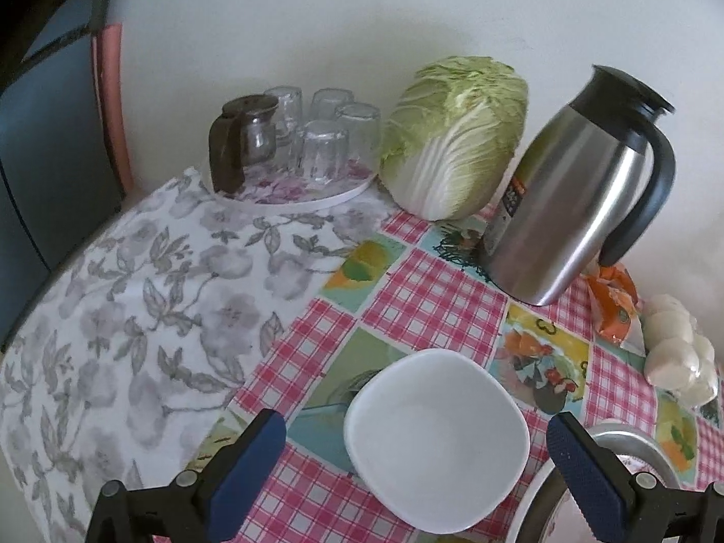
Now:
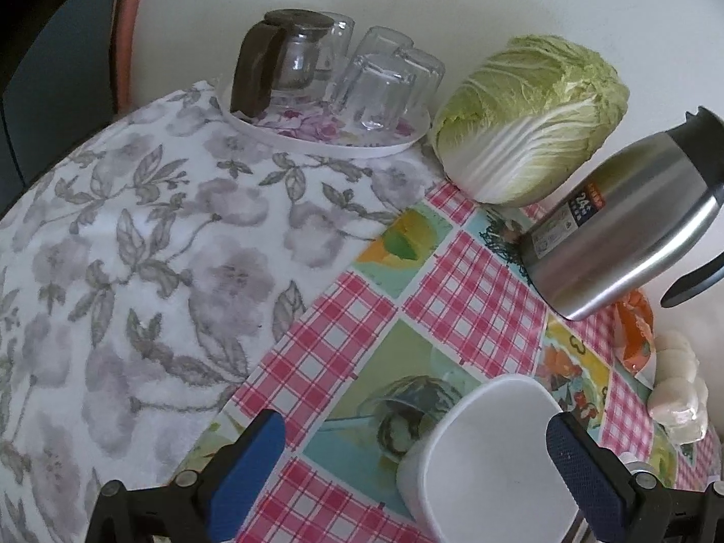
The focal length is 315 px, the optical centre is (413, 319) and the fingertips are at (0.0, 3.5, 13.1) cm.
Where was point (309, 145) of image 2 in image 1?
[280, 207]
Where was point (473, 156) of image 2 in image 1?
[408, 183]
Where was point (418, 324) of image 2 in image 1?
[374, 329]
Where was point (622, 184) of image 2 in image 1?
[540, 167]
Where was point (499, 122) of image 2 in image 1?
[417, 149]
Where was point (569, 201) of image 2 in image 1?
[503, 197]
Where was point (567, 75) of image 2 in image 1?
[453, 91]
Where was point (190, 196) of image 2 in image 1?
[195, 262]
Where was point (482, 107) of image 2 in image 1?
[402, 141]
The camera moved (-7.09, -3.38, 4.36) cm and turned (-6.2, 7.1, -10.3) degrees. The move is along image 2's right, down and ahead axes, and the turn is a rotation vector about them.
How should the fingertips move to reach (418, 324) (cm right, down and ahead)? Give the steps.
Same point in image 1: (374, 329)
Lens distortion: small
Corrected for the turn = (374, 329) rotated by (6.2, -7.1, 10.3) degrees = (335, 284)
Disparity in x = 335 - 418 = -83 px
Pixels from centre = 335 - 413 = -78 px
Depth = (focal length × move right - pixels from centre × move ahead) / disparity = (315 × (-7.09) - (-78) × 4.36) / (-83) = (-2233.35 - (-340.08)) / (-83) = -1893.27 / (-83) = 22.8 cm
Right of the camera = (x - centre x) × depth / focal length = (418 - 413) × 22.8 / 315 = 0.4 cm
Down from the camera = (y - centre y) × depth / focal length = (324 - 319) × 22.8 / 315 = 0.4 cm
Offset = (right, down, depth) - fingertips = (0.4, 0.4, 22.8) - (0.0, 3.5, 13.1) = (0.4, -3.1, 9.7) cm
Between the fingers? no
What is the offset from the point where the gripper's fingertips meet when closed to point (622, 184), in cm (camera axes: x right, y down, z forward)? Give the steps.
Same point in image 1: (540, 167)
Lens distortion: too large to triangulate
Estimated depth ≈ 21.5 cm
Right of the camera ≈ 18.5 cm
Down from the camera ≈ -11.9 cm
Offset = (right, down, depth) - fingertips = (18.5, -11.9, 21.5) - (0.0, 3.5, 13.1) = (18.5, -15.4, 8.4) cm
Between the fingers? no
